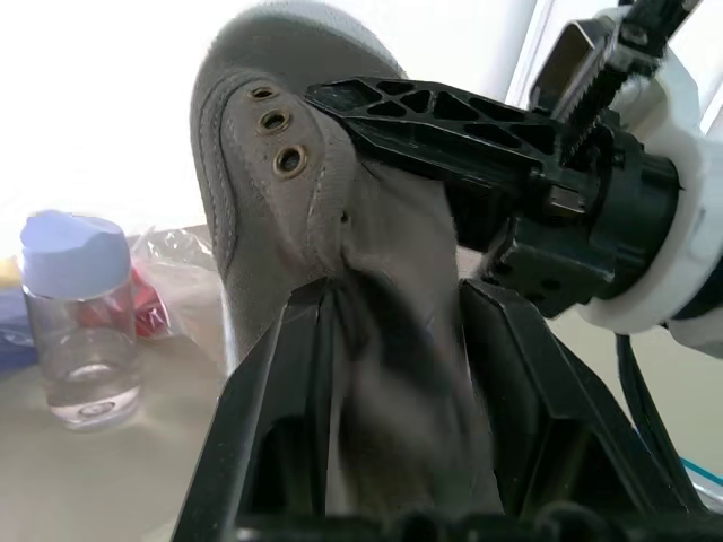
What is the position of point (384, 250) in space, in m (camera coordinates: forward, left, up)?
(0.096, -0.005, 0.005)

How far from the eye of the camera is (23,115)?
0.440m

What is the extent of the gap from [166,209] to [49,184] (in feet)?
0.447

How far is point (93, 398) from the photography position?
10.69 inches

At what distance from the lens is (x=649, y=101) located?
0.127 meters

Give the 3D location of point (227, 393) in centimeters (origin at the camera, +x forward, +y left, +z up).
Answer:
(6.6, 2.0, -1.8)

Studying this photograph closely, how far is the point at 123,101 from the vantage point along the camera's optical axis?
1.644 feet

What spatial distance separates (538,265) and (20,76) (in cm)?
53.0

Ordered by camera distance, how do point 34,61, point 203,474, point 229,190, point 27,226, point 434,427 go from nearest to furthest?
point 203,474 < point 434,427 < point 229,190 < point 27,226 < point 34,61

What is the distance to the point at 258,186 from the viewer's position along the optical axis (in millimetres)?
99

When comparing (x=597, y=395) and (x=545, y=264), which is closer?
(x=597, y=395)

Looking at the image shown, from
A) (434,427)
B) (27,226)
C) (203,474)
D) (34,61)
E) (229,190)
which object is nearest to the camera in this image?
(203,474)

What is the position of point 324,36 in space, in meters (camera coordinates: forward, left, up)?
(0.124, 0.010, 0.066)

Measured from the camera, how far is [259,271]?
0.111 metres

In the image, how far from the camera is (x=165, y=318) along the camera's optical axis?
0.322 metres

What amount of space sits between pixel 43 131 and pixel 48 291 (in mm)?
328

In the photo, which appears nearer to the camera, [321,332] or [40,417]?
[321,332]

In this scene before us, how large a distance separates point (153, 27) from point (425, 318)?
1.808 ft

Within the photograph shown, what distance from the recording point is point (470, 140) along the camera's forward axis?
0.105 metres

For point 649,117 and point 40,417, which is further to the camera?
point 40,417

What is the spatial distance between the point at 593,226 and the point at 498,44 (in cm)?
91.0

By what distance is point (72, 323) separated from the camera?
0.241m

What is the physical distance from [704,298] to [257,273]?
12.1cm
